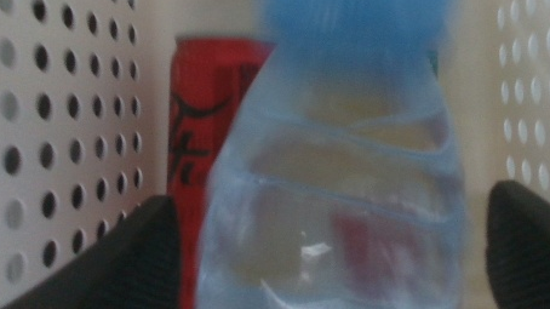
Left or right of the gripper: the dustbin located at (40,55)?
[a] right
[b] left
b
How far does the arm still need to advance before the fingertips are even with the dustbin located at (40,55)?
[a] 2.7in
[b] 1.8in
a
